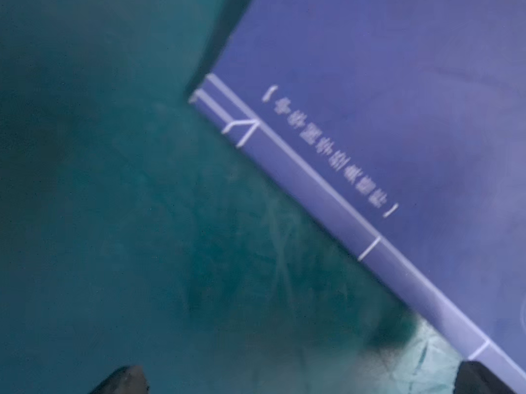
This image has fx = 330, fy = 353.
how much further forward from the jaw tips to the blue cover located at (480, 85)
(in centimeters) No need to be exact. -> approx. 3 cm
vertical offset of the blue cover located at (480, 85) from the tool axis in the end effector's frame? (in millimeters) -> up 66 mm
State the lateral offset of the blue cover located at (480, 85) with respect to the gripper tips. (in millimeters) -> right 48 mm
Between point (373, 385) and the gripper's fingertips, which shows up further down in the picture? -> point (373, 385)
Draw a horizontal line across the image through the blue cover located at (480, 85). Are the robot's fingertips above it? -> no
